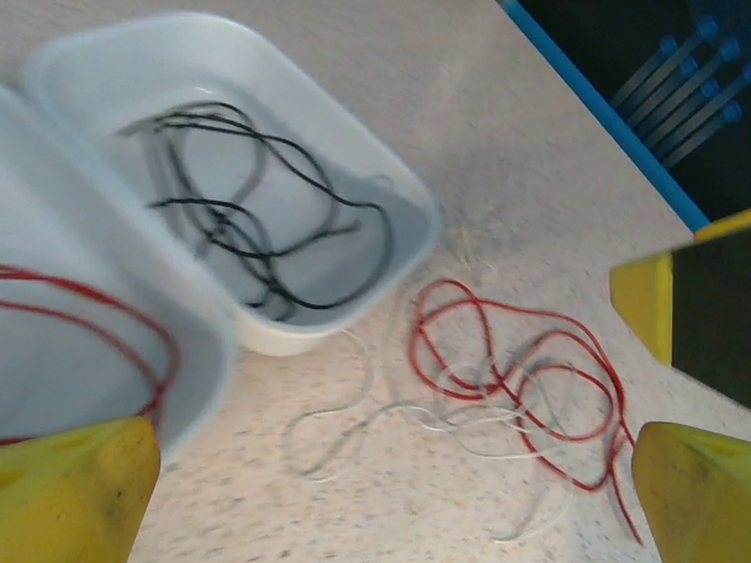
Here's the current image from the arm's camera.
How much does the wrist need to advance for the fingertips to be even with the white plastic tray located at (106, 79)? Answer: 26.9 cm
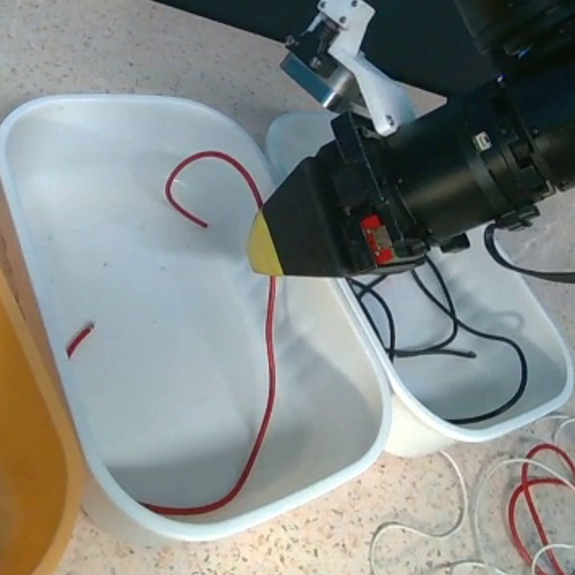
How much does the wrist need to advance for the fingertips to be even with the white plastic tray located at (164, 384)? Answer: 19.0 cm
